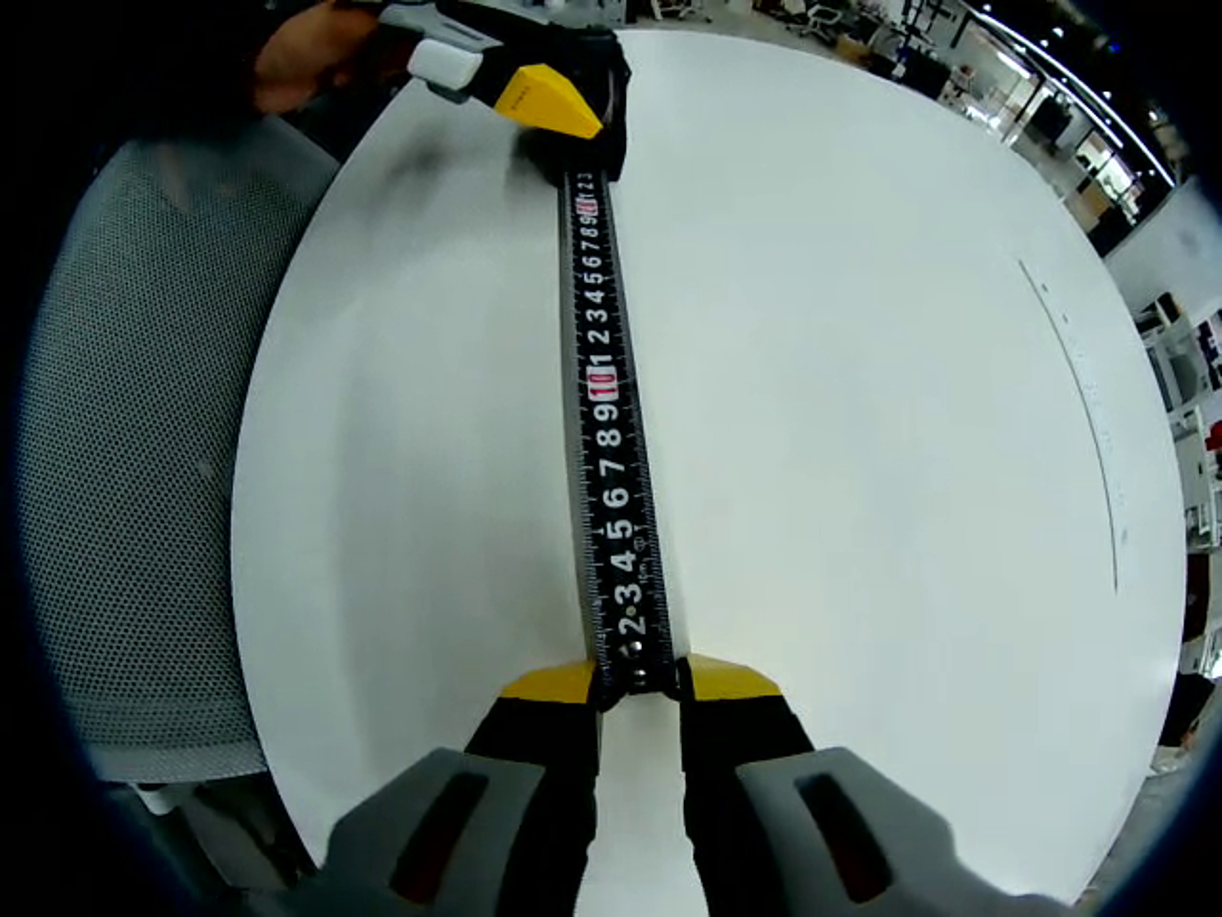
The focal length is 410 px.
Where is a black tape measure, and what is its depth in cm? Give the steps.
Position in the image: (613, 505)
Endpoints: (573, 440), (643, 431)
Span in the image = √((643 - 573)² + (440 - 431)²) = 71 px
Real span ≈ 2.3 cm
Distance = focal length × real span / span in the image = 410 × 2.3 / 71 = 13.3 cm
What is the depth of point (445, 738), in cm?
11.6
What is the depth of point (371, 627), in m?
0.12
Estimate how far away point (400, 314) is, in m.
0.16
